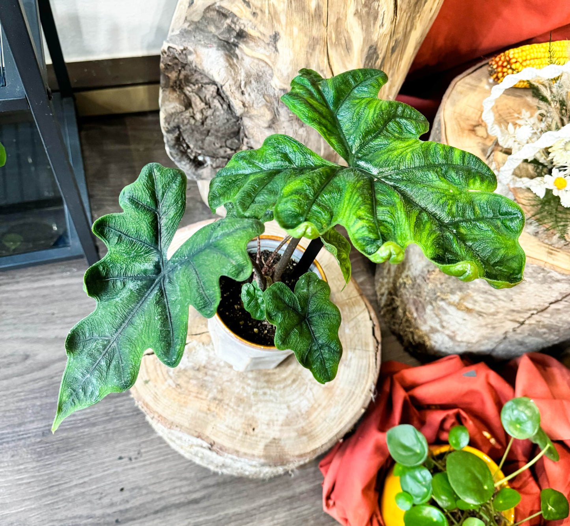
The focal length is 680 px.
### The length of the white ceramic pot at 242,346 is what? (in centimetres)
Estimated 14.0 centimetres.

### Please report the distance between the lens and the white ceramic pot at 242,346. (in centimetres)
The white ceramic pot at 242,346 sits about 66.4 centimetres away.

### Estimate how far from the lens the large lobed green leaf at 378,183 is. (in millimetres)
Roughly 510 millimetres from the viewpoint.

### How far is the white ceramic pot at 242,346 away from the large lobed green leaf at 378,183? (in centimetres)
Roughly 23.7 centimetres.

